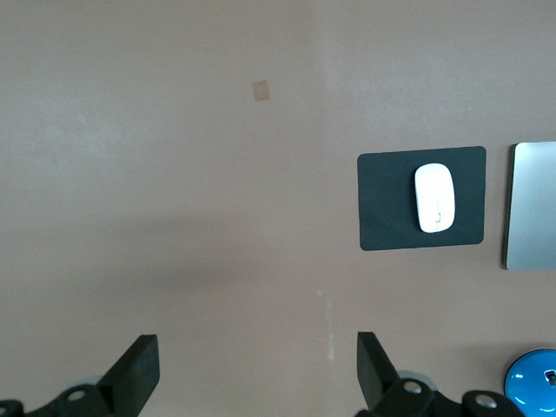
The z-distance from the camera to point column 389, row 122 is 53 cm.
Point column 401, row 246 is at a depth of 56 cm.
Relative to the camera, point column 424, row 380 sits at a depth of 60 cm.
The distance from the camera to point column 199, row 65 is 52 cm.
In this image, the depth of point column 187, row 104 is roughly 53 cm.
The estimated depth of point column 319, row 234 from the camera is 56 cm.
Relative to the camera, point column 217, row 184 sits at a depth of 55 cm.
